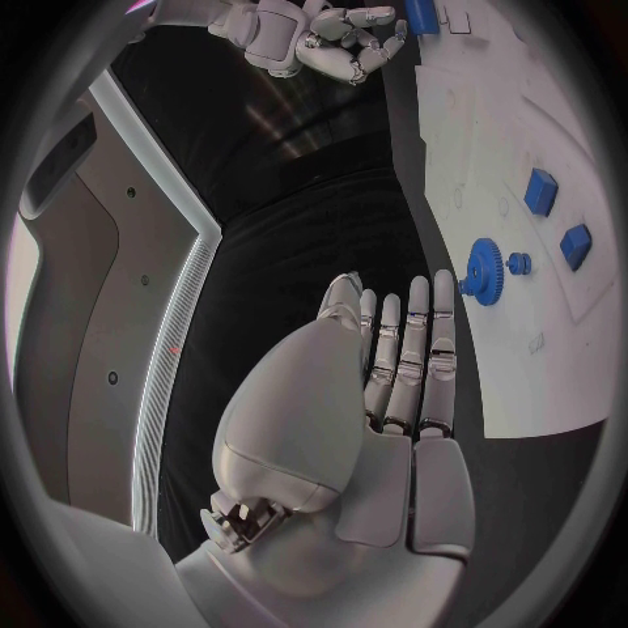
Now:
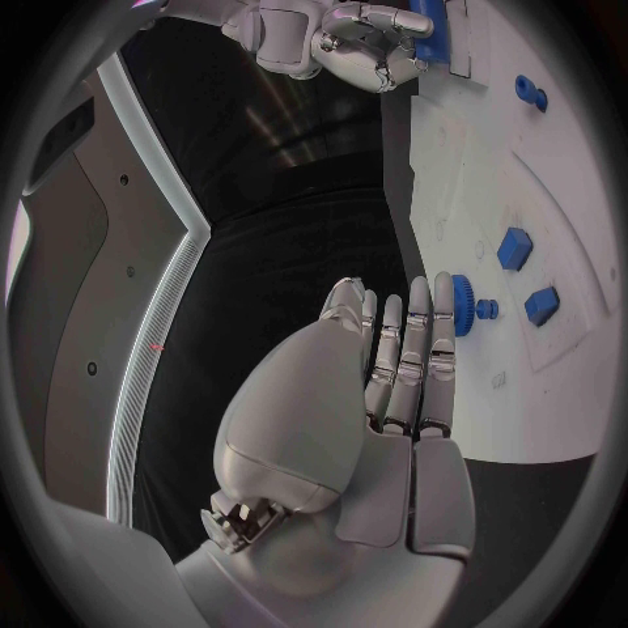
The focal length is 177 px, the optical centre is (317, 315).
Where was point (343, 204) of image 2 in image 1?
[352, 189]
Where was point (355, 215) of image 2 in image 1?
[365, 198]
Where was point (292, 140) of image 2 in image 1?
[294, 131]
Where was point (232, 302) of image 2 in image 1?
[247, 299]
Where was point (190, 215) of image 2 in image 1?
[199, 218]
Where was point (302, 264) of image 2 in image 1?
[316, 253]
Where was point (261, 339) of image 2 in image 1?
[278, 332]
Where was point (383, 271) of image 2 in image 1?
[399, 251]
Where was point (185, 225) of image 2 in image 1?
[195, 229]
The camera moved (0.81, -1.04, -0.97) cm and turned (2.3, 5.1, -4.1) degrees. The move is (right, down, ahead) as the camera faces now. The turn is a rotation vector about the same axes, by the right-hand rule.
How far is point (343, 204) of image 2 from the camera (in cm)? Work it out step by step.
Same point in image 1: (352, 189)
Lens distortion: too large to triangulate
Depth by eye ≈ 93.6 cm
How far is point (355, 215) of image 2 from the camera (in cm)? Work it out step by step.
Same point in image 1: (365, 198)
Lens distortion: too large to triangulate
Depth by eye ≈ 87.8 cm
